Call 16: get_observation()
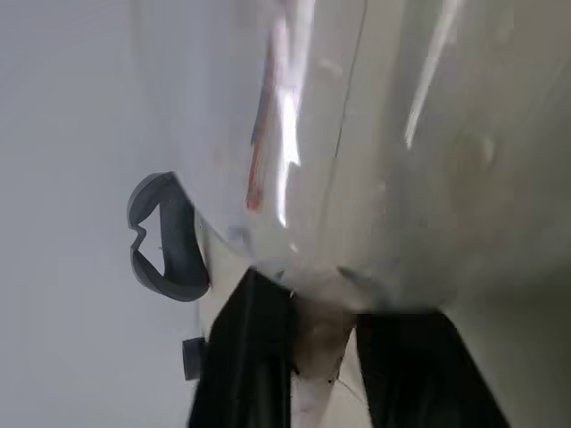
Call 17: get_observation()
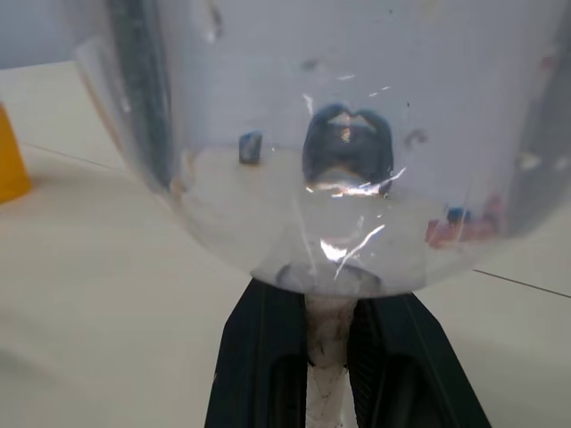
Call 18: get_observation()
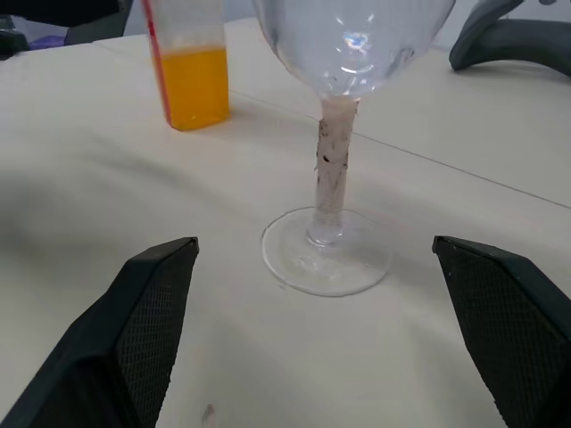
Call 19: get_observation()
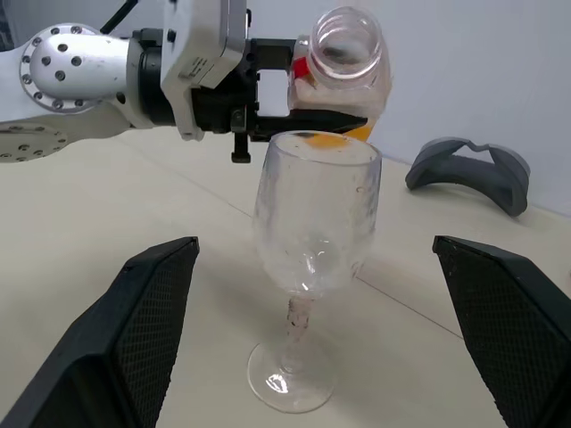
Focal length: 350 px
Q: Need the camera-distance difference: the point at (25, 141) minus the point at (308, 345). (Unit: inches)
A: Roughly -2.0 in.
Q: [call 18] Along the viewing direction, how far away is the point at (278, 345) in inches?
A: Roughly 5.4 in.
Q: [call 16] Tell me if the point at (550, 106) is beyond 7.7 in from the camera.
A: No.
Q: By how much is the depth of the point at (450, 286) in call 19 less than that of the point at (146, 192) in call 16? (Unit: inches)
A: 12.9 in.
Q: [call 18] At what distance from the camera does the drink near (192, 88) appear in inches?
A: Roughly 11.9 in.
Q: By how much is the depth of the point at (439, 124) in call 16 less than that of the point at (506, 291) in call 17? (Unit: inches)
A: 3.3 in.
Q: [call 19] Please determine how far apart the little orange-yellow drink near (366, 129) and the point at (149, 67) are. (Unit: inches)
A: Roughly 5.6 in.
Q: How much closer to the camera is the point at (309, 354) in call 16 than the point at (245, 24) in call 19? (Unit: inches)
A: 3.5 in.
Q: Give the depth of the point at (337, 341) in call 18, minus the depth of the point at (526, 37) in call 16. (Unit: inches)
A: 2.3 in.
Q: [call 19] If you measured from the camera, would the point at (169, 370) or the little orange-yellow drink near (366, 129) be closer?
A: The point at (169, 370).
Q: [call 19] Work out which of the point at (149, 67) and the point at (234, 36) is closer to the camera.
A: The point at (234, 36).
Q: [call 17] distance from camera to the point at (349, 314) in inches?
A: Roughly 2.8 in.
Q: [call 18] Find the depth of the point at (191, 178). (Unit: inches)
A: Roughly 9.5 in.
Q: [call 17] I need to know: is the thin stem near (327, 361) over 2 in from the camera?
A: Yes.
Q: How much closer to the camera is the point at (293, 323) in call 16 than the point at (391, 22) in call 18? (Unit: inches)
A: 1.7 in.
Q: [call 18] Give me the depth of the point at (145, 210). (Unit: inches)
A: Roughly 8.3 in.
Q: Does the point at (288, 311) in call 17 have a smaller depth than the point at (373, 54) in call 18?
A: Yes.
